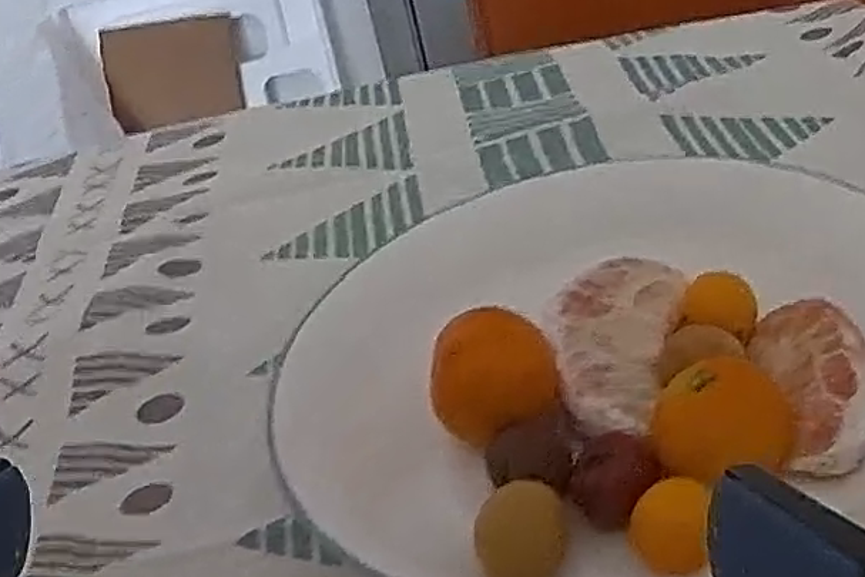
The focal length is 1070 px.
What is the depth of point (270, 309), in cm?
41.4
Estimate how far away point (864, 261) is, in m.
0.306
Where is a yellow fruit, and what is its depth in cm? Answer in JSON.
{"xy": [669, 530], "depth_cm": 24.7}
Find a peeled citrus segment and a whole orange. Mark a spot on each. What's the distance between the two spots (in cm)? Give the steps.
Peeled citrus segment: pixel (811, 344), depth ≈ 28.8 cm
Whole orange: pixel (493, 376), depth ≈ 29.9 cm
Offset in the image plane ≈ 9.3 cm
Depth offset = 29.9 − 28.8 = 1.1 cm
Straight-line distance = √(offset in the image plane² + depth offset²) = √(9.3² + 1.1²) = 9.4 cm
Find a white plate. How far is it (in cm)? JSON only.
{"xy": [368, 459], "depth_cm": 30.3}
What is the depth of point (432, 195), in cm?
46.4
